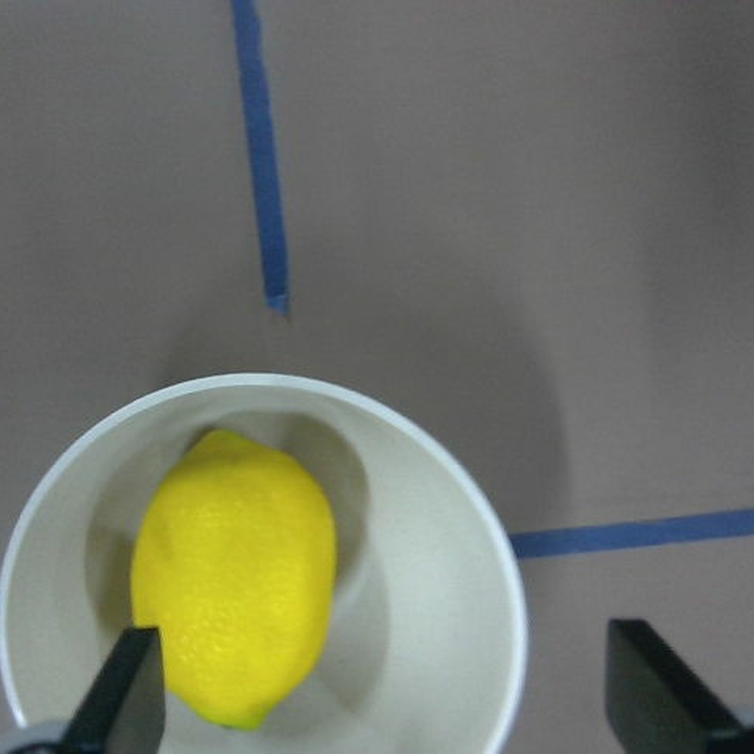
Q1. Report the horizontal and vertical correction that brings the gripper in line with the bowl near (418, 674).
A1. 0.020 m right, 0.053 m down

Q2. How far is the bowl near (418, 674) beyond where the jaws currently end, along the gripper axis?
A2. Approximately 0.083 m

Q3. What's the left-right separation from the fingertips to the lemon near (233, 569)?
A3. 0.040 m left

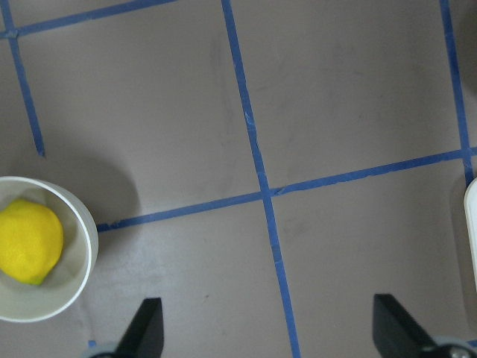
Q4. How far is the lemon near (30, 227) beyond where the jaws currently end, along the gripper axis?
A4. Approximately 0.197 m

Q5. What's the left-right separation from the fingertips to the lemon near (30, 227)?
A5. 0.229 m left

